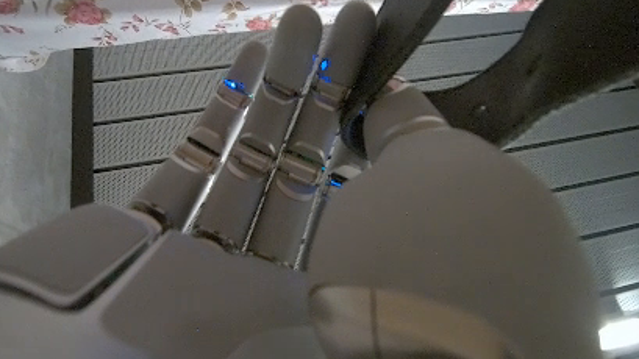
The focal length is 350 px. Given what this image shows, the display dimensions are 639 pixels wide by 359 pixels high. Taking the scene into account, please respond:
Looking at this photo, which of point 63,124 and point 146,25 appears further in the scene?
point 63,124

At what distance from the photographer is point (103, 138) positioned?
132.3 centimetres

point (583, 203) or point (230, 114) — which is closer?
point (230, 114)

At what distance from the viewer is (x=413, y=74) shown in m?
1.614

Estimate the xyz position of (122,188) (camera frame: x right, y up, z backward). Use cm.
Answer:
(-76.9, -3.1, -127.4)

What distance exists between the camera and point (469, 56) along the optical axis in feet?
5.601

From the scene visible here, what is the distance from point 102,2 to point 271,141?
27.15 inches

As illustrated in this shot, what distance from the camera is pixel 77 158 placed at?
126.8cm

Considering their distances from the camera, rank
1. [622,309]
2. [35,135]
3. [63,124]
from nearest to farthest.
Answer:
[35,135]
[63,124]
[622,309]

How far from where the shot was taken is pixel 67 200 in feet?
3.900

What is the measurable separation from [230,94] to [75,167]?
1468 millimetres

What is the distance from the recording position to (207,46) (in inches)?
61.29

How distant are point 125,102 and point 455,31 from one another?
5.067 feet

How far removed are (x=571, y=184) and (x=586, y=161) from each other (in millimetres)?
148

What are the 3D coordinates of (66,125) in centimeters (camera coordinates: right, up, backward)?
(-99.9, 19.7, -126.4)

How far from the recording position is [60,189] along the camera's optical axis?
114.4 cm

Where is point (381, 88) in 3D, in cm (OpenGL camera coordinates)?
(1.8, 2.5, -10.7)

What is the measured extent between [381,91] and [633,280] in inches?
72.29

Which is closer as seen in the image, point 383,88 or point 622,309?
point 383,88

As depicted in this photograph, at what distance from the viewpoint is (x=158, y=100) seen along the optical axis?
1426 mm

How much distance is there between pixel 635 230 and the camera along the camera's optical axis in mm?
1558

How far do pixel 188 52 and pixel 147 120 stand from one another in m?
0.363

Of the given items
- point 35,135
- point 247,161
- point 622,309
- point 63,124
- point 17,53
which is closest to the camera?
point 247,161
